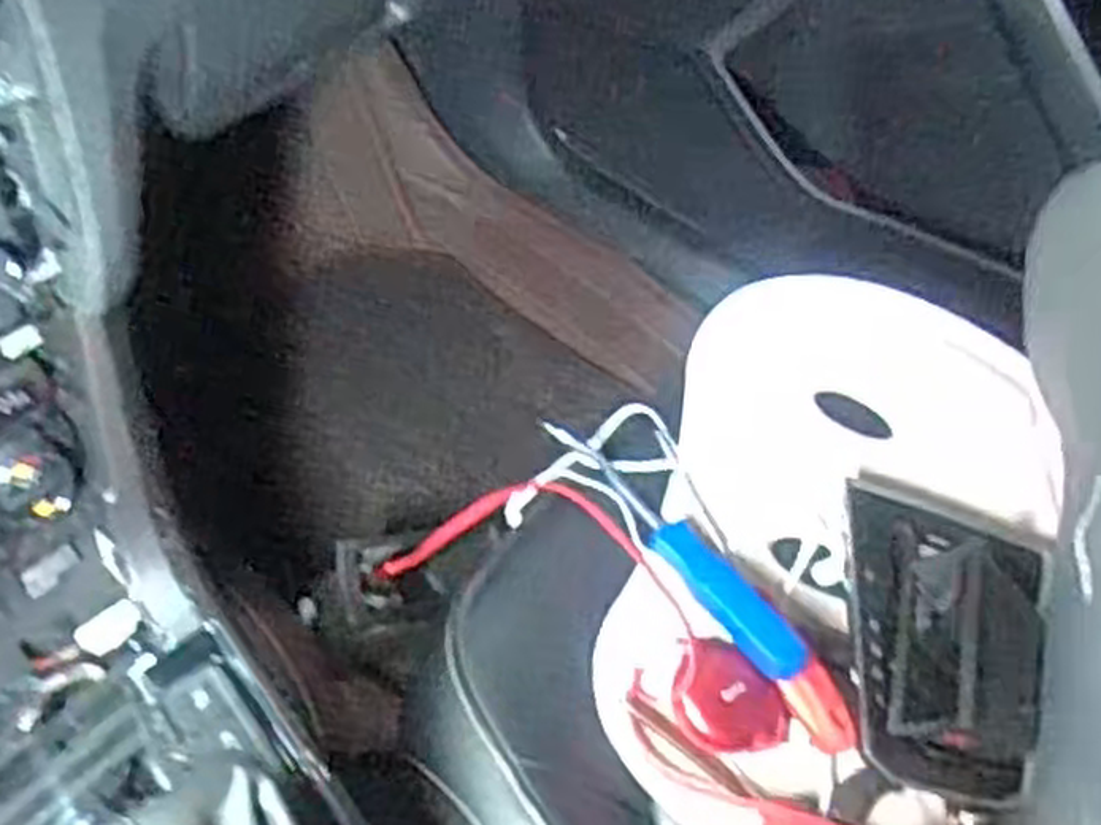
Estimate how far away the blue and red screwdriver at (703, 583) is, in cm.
62.4
